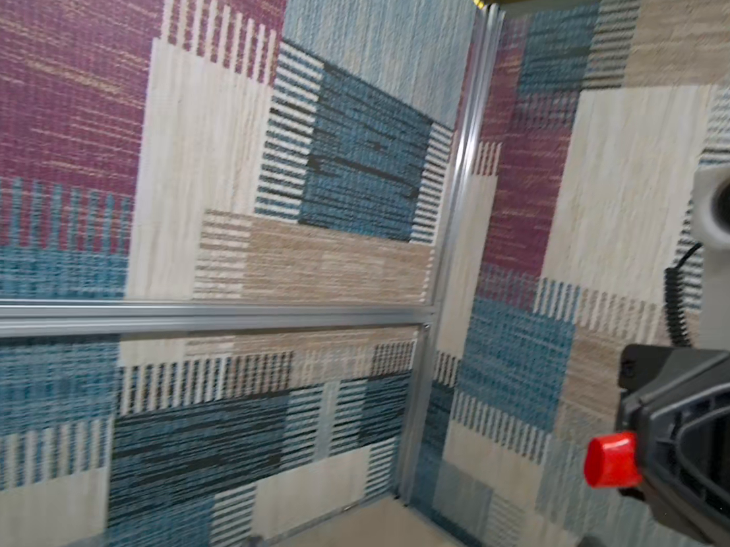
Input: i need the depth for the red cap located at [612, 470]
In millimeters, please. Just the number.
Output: 119
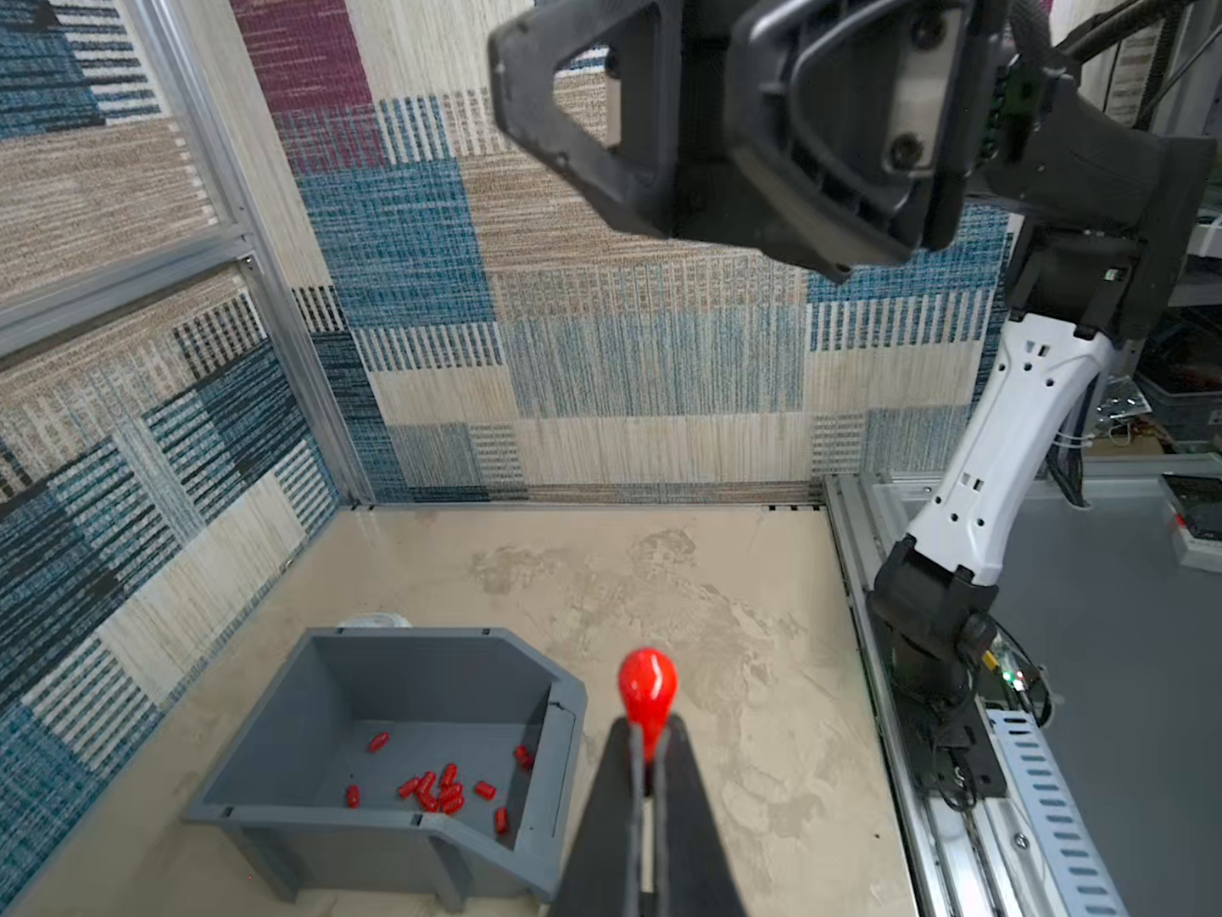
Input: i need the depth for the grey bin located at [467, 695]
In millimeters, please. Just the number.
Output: 529
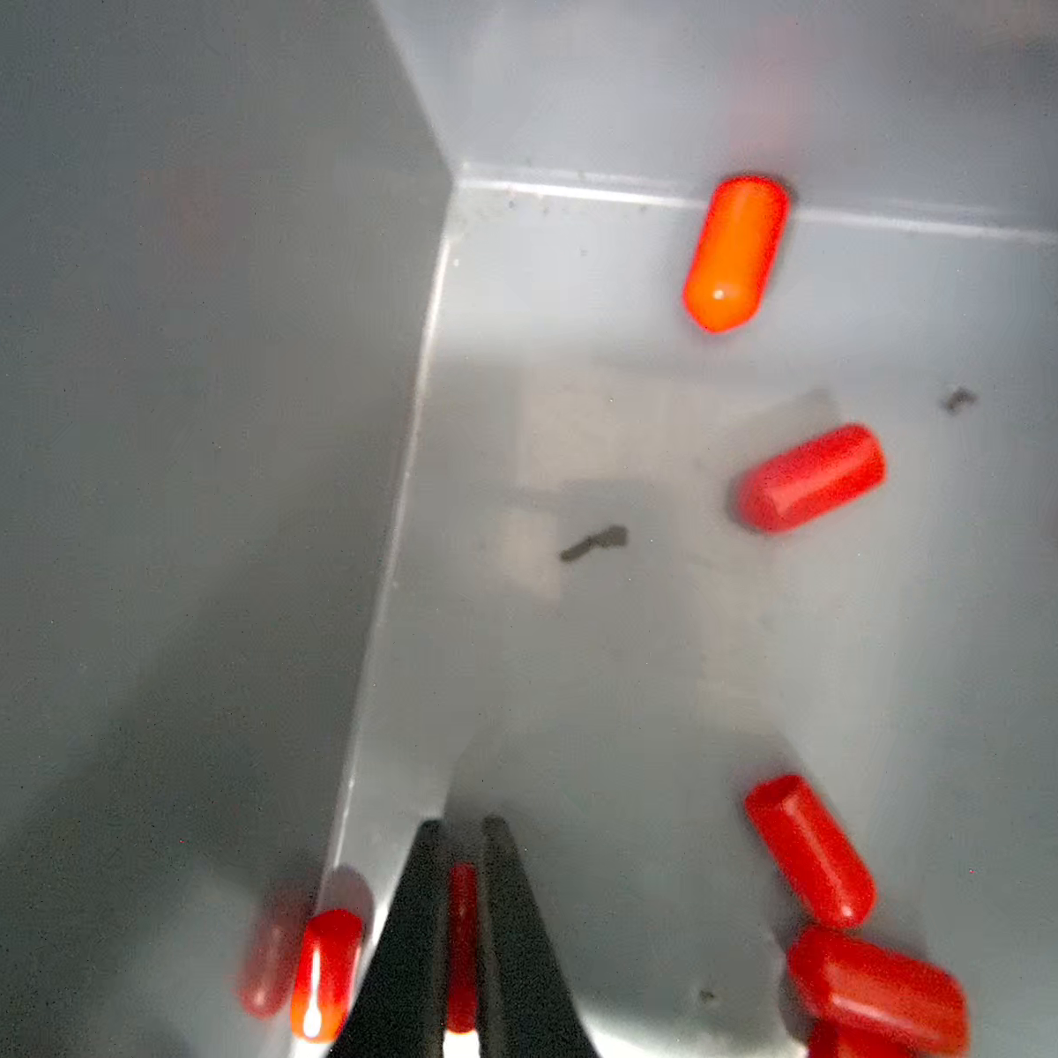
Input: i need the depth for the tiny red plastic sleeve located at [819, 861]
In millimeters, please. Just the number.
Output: 90
